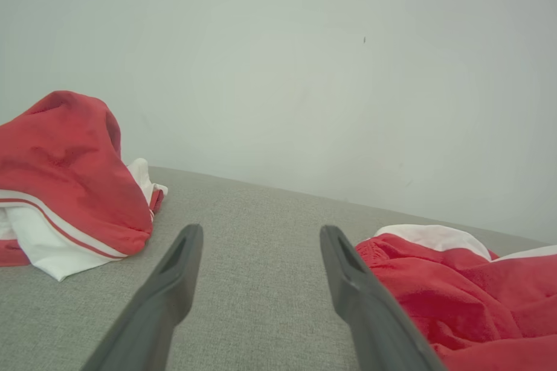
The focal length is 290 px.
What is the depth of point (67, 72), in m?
0.604
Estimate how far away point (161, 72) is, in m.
0.587
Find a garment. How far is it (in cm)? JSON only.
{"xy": [66, 205], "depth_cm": 24.6}
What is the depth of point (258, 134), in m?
0.624
